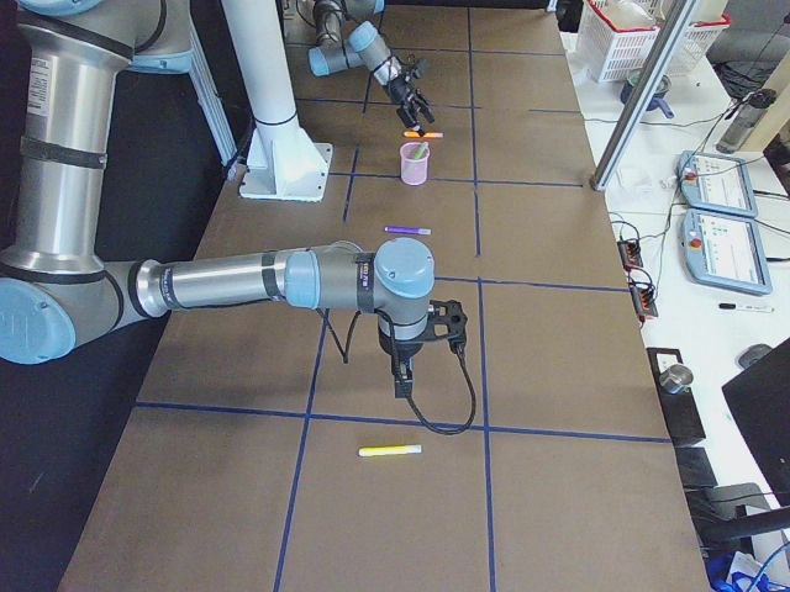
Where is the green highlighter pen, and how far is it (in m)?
(422, 148), 1.421 m
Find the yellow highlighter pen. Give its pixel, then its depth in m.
(377, 449), 0.971 m
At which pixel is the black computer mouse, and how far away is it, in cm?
(751, 354), 119.7 cm
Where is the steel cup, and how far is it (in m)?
(674, 378), 1.082 m
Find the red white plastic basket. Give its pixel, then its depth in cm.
(620, 40), 180.4 cm
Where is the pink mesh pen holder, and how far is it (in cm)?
(414, 160), 138.2 cm
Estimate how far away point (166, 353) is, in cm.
111.5
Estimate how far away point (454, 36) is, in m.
2.00
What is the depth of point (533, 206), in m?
1.40
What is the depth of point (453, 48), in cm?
194.1
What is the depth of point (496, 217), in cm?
137.4
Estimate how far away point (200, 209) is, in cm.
152.1
